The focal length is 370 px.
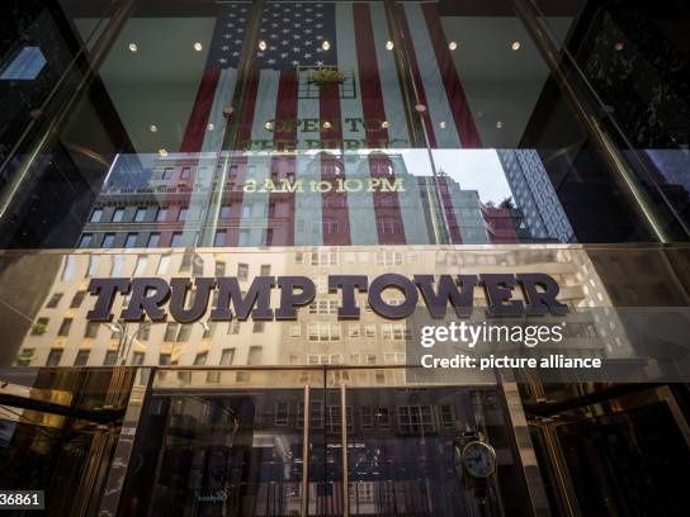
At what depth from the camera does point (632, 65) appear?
15.4 ft

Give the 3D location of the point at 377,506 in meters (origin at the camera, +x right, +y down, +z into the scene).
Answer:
(0.26, 2.05, 3.09)

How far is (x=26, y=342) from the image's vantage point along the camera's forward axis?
10.2ft

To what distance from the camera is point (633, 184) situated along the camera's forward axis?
4245 millimetres

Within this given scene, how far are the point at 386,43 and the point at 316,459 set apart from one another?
5970 mm

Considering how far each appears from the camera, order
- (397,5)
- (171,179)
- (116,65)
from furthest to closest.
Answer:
(397,5) → (116,65) → (171,179)

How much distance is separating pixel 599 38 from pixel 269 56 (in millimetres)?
4657

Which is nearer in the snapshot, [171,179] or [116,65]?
[171,179]

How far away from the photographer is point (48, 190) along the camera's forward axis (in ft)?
14.1

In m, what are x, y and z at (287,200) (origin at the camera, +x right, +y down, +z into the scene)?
(-0.66, -0.66, 4.22)

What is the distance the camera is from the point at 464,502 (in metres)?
3.14

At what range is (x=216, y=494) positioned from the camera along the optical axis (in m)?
3.15

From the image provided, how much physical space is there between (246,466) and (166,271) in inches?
74.9

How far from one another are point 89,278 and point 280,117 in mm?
3136

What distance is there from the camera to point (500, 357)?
10.4 feet

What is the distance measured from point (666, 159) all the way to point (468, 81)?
2750 mm

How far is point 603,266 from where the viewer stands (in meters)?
3.55

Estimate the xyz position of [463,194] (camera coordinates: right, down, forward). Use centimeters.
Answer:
(137, -74, 434)

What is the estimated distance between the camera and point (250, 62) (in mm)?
5716

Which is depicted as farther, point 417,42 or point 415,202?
point 417,42

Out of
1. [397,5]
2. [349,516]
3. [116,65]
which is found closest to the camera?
[349,516]

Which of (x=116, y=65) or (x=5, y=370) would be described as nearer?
(x=5, y=370)

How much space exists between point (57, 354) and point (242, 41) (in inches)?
205
